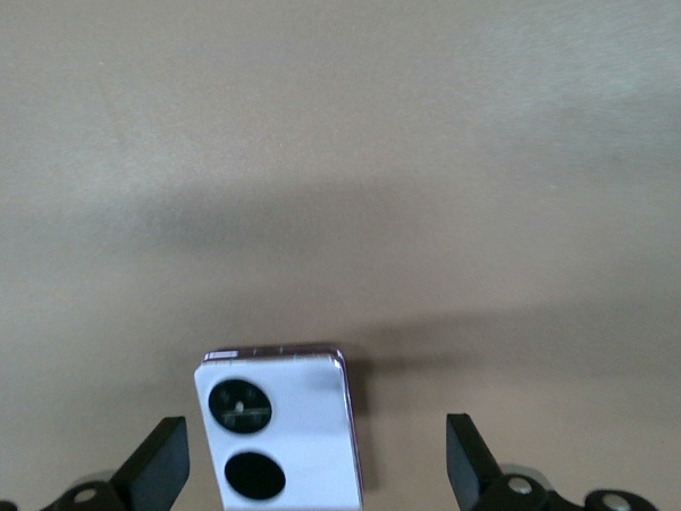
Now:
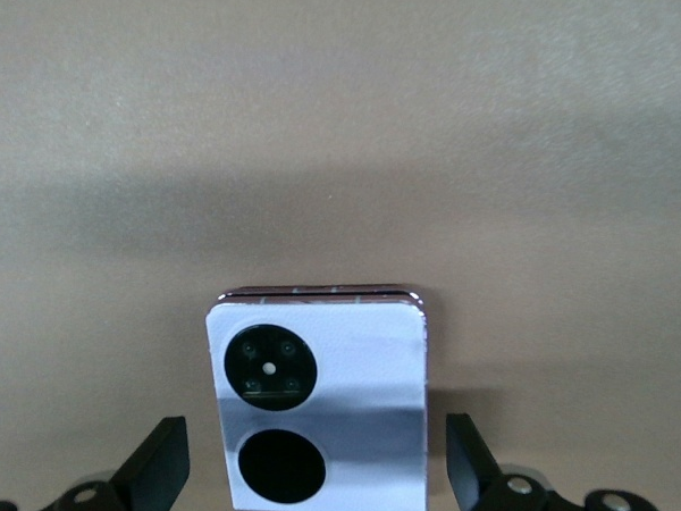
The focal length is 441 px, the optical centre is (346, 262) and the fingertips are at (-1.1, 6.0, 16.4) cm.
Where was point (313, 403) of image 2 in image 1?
[272, 431]
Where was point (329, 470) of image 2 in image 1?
[288, 478]
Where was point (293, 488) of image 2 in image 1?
[264, 492]
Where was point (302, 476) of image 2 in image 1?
[269, 482]
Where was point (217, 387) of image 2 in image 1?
[205, 422]
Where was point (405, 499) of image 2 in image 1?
[344, 498]
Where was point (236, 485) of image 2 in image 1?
[224, 491]
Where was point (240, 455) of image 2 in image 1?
[225, 469]
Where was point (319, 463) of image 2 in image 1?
[280, 473]
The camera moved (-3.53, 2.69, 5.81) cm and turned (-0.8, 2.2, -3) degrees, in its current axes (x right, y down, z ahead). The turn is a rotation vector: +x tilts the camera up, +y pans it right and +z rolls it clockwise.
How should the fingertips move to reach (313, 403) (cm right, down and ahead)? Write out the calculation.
Match in image 1: (272, 431)
Lens distortion: small
Corrected for the turn = (272, 431) rotated by (0.8, -2.2, 3) degrees = (246, 421)
Shift in x = 246 − 313 = -67 px
Pixels from centre = 246 − 346 = -100 px
Depth = (focal length × move right − pixels from centre × move ahead) ÷ shift = (441 × (-3.53) − (-100) × 5.81) ÷ (-67) = (-1556.73 − (-581)) ÷ (-67) = -975.73 ÷ (-67) = 14.6 cm
Right of the camera = (x − centre x) × depth ÷ focal length = (313 − 346) × 14.6 ÷ 441 = -1.1 cm
Down from the camera = (y − centre y) × depth ÷ focal length = (403 − 262) × 14.6 ÷ 441 = 4.7 cm
From the fingertips = (right, down, depth) − fingertips = (-1.1, 4.7, 14.6) − (-1.1, 6.0, 16.4) = (0.0, -1.3, -1.8) cm
Is that point where the fingertips would close? maybe
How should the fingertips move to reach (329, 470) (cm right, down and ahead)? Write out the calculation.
Match in image 1: (288, 478)
Lens distortion: small
Corrected for the turn = (288, 478) rotated by (0.8, -2.2, 3) degrees = (260, 468)
Shift in x = 260 − 329 = -69 px
Pixels from centre = 260 − 346 = -86 px
Depth = (focal length × move right − pixels from centre × move ahead) ÷ shift = (441 × (-3.53) − (-86) × 5.81) ÷ (-69) = (-1556.73 − (-499.66)) ÷ (-69) = -1057.07 ÷ (-69) = 15.3 cm
Right of the camera = (x − centre x) × depth ÷ focal length = (329 − 346) × 15.3 ÷ 441 = -0.6 cm
Down from the camera = (y − centre y) × depth ÷ focal length = (470 − 262) × 15.3 ÷ 441 = 7.2 cm
From the fingertips = (right, down, depth) − fingertips = (-0.6, 7.2, 15.3) − (-1.1, 6.0, 16.4) = (0.5, 1.2, -1.1) cm
Is that point where the fingertips would close? maybe
